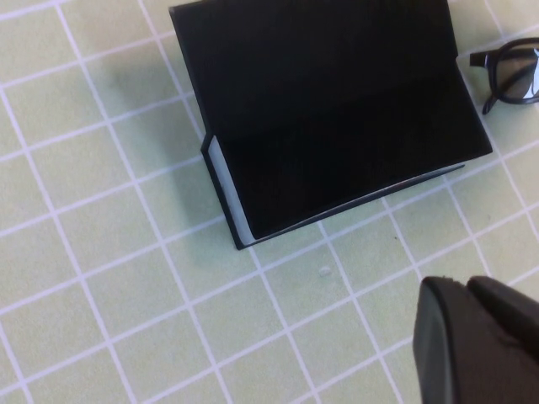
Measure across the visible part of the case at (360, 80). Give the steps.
Real size ≈ 16.0 cm
Opposite edges: (205, 128), (457, 51)
Size in the image = √((457 − 205)² + (128 − 51)²) = 264 px
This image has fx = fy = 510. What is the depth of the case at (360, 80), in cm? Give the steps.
Depth = focal length × real size / size in the image = 510 × 16.0 / 264 = 30.9 cm
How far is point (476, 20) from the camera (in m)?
0.378
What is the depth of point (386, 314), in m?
0.327
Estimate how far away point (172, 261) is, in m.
0.307
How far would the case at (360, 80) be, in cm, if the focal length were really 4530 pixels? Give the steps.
Depth = focal length × real size / size in the image = 4530 × 16.0 / 264 = 274.5 cm
